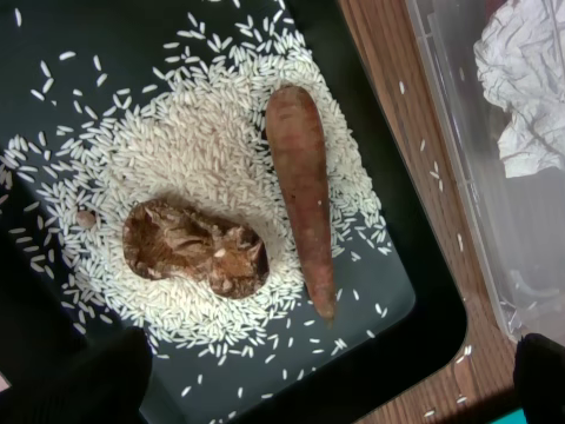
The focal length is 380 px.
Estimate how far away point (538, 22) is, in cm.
17.6
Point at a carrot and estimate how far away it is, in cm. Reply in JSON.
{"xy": [294, 127], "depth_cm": 17.3}
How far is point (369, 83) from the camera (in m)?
0.16
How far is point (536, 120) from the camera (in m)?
0.19
